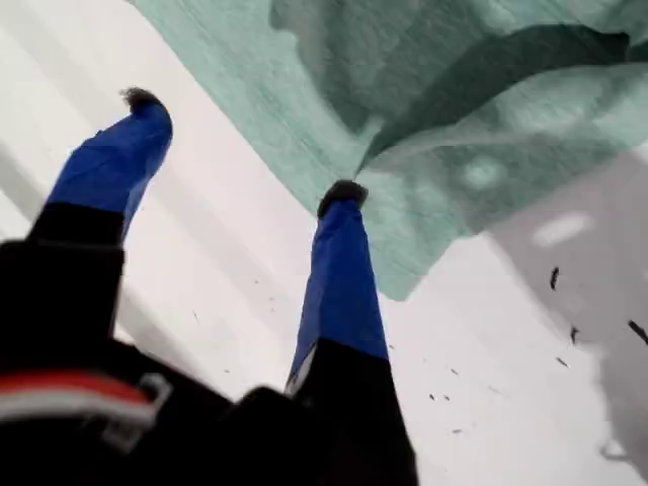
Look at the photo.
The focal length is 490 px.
Distance between the surface at (132, 51) and the surface at (134, 49) please
(Unit: mm) Digits only.
Answer:
2
distance camera the surface at (134, 49)
(Unit: mm) Digits only.
Answer:
272
Need to know the nearer one: the surface at (625, 227) or the surface at (185, 82).
Answer:
surface at (625, 227)
Please estimate how far the surface at (242, 213) lies from the surface at (279, 243). (Unit: mm) Digits only.
Answer:
30
